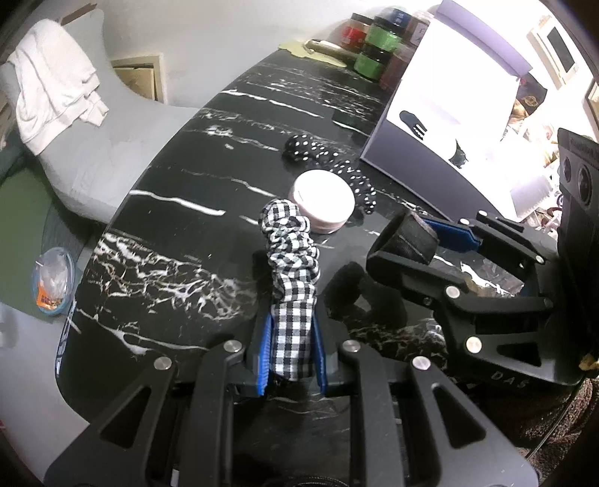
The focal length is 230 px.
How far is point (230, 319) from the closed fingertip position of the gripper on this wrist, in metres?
0.041

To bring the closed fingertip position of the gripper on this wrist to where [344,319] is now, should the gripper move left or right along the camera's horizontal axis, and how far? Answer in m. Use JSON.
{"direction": "right", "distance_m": 0.037}

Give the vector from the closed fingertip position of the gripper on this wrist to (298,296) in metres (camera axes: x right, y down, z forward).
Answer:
(0.003, -0.010, -0.029)

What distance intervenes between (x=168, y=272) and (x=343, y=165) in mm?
163

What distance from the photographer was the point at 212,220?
0.163m

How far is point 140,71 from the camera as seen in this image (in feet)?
1.748

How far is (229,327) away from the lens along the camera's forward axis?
0.131 metres

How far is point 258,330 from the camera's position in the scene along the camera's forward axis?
0.088 metres

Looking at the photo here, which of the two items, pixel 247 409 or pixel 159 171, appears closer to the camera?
pixel 247 409

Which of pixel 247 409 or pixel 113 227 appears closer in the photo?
pixel 247 409

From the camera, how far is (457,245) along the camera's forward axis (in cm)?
12.2

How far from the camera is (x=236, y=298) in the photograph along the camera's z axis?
0.141 meters

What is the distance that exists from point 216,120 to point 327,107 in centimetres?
15.4

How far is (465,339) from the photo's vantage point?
0.064 meters

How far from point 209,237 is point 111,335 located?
10.1cm

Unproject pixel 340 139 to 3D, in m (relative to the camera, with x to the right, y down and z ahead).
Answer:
(0.056, -0.116, 0.245)

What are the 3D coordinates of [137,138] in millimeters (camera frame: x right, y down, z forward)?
(-463, -306, 529)

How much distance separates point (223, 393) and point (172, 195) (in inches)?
6.12

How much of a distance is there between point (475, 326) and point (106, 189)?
0.687 meters

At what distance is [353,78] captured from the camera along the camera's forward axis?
0.377 meters

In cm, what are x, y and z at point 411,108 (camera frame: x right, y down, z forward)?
(21.8, -23.9, 32.6)

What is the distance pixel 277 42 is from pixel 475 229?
664 mm

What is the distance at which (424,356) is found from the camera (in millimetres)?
146

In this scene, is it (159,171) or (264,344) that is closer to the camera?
(264,344)

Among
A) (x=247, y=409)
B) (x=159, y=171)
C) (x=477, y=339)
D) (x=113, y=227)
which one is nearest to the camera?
(x=477, y=339)

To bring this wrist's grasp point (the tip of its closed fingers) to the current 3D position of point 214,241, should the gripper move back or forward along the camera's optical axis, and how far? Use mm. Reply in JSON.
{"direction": "forward", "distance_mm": 25}

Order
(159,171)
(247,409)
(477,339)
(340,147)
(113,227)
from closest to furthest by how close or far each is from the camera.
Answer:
(477,339) < (247,409) < (113,227) < (159,171) < (340,147)
